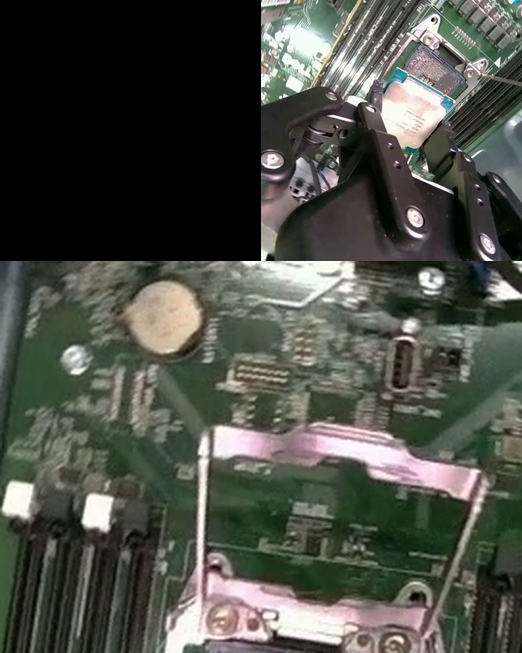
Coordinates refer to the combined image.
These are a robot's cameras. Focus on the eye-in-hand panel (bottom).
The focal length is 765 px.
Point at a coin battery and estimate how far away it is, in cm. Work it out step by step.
Location: (163, 318)
Edges: (138, 289), (195, 346)
Apparent size = sqrt((195 - 138)**2 + (346 - 289)**2) = 81 px
Physical size ~ 2.2 cm
Distance from the camera = focal length * physical size / apparent size = 765 * 2.2 / 81 = 20.8 cm
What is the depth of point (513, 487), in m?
0.210
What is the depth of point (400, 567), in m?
0.209
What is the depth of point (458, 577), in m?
0.206
